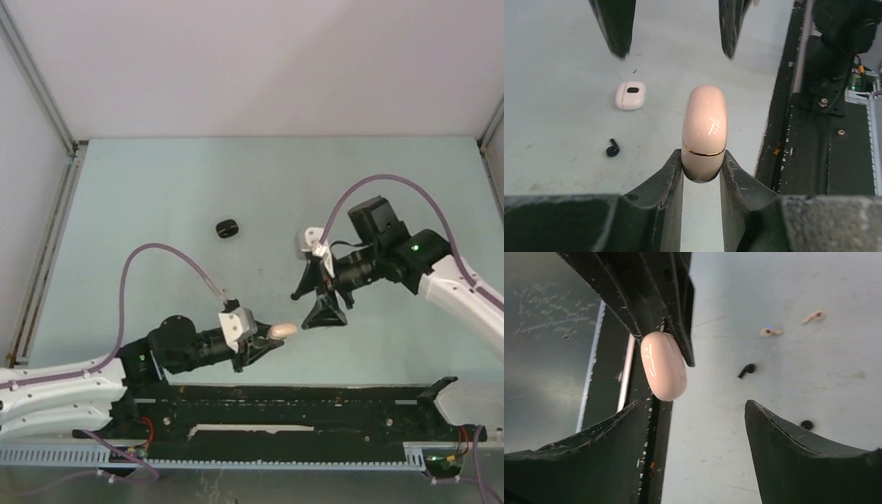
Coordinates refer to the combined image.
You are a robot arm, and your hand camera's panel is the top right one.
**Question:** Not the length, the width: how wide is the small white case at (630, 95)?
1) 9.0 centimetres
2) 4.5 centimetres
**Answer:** 2

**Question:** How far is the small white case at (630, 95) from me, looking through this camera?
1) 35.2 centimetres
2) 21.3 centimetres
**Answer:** 1

